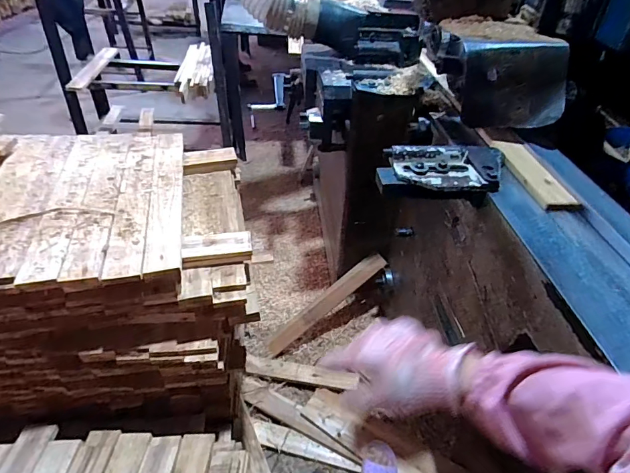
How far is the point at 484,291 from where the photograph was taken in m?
0.729

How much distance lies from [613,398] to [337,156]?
1.057 meters

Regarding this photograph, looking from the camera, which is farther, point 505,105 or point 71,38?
point 71,38

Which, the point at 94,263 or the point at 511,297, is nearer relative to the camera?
the point at 511,297

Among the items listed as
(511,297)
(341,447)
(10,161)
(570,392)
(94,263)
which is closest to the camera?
(570,392)

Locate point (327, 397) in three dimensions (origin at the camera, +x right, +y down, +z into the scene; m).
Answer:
(0.038, 0.467, 1.212)

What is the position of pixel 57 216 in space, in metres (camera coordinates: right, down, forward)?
(-0.490, -0.039, 0.850)

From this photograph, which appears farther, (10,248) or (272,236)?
(272,236)

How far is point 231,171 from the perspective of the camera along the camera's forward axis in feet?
3.683

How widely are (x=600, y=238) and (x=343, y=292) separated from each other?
0.861 m

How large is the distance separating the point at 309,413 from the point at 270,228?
865mm

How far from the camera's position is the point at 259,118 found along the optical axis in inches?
102.32

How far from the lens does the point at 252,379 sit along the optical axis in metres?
1.271

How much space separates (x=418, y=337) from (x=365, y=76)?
0.775m

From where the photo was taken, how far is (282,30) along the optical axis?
3.783 feet

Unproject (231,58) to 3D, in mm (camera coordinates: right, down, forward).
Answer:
(-366, -797, 1915)

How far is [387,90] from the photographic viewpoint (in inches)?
39.86

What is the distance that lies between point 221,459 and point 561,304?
2.301 feet

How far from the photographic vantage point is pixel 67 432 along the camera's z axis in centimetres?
93.5

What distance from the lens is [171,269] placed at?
30.03 inches

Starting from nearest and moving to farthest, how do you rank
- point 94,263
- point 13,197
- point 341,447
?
point 94,263 < point 13,197 < point 341,447

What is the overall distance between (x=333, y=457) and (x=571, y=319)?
0.822 meters

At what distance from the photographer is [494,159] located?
2.483 ft
